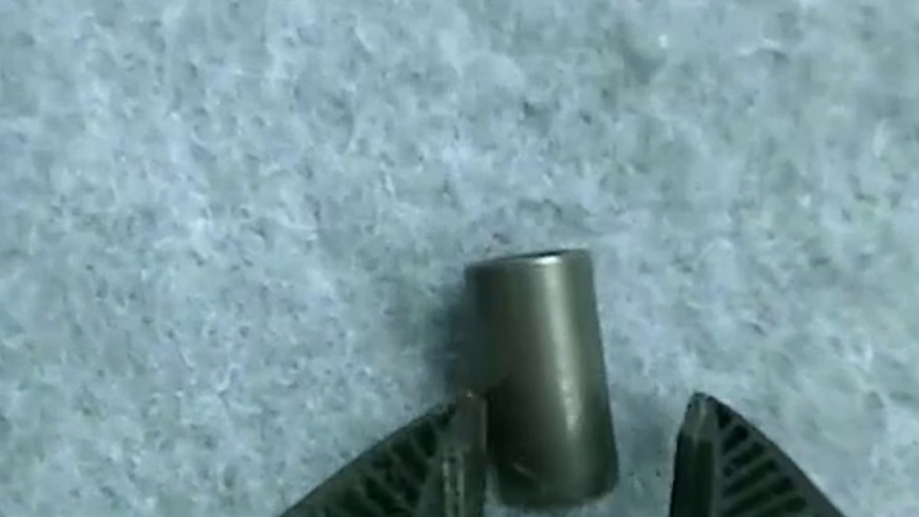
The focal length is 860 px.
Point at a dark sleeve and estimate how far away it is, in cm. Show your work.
Position in the image: (542, 363)
Edge pixels: (523, 253), (556, 507)
Size in pixels = √((556 − 523)² + (507 − 253)²) = 256 px
True size ≈ 3.4 cm
Distance = focal length × true size ÷ size in pixels = 860 × 3.4 ÷ 256 = 11.4 cm
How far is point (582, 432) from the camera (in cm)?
11.2
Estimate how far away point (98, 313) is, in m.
0.135
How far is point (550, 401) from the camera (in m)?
0.111
